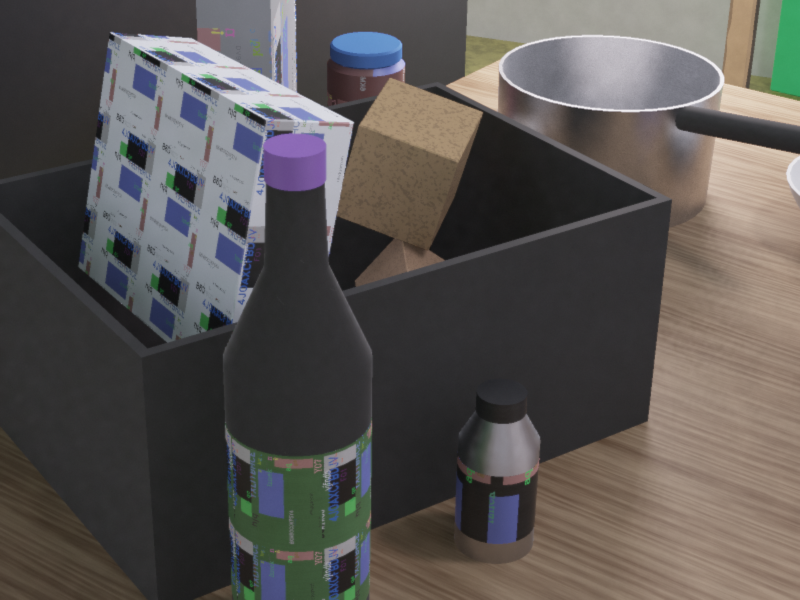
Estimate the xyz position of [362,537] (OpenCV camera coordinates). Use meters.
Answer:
(-0.020, 0.126, 0.828)

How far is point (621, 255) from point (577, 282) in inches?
1.47

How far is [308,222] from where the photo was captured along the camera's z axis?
0.747 metres

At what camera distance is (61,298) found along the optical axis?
0.904 m

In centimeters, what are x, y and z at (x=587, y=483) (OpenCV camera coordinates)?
(12.3, 12.0, 102.7)

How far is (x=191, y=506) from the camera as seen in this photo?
2.903ft

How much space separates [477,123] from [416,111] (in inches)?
1.73

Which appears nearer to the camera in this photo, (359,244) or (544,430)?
(544,430)

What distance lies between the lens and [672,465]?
1.048m

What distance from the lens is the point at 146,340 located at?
113.6cm

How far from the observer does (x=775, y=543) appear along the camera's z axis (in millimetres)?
973

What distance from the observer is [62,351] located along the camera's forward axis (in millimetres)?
927

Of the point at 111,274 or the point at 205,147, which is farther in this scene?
the point at 111,274

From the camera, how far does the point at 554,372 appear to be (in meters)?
1.018

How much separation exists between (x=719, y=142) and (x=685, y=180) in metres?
0.213

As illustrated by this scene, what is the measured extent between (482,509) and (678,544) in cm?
13.2
